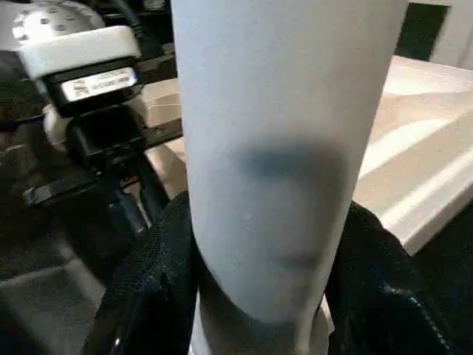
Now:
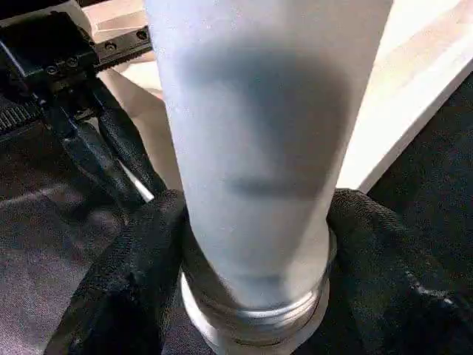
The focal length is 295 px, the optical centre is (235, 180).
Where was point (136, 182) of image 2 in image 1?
hidden
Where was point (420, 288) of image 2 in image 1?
on the gripper
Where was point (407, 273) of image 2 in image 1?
on the gripper
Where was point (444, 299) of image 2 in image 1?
on the gripper
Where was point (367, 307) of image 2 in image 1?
on the gripper
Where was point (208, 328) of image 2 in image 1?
out of view
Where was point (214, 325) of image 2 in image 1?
out of view
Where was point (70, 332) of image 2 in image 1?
on the gripper
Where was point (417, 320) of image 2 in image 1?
on the gripper
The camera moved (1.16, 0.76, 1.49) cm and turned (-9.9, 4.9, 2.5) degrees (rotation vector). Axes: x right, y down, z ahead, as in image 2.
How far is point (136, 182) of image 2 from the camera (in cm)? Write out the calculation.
Same point in image 1: hidden, so can't triangulate
Depth by eye ≈ 16.6 cm
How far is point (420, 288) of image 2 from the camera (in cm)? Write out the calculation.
Same point in image 1: it moves with the camera, so can't triangulate
Depth by eye ≈ 5.9 cm
